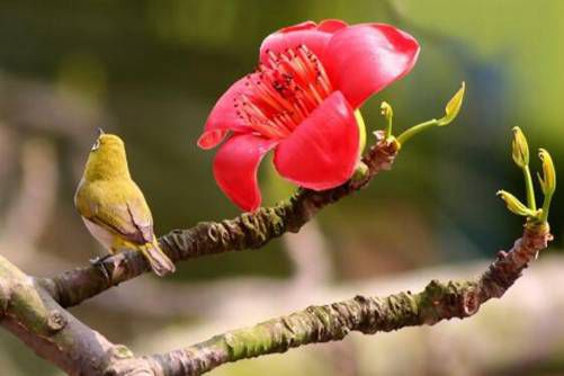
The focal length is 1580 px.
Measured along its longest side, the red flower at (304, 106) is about 15.1 cm.
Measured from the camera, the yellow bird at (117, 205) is 103.1 cm away.
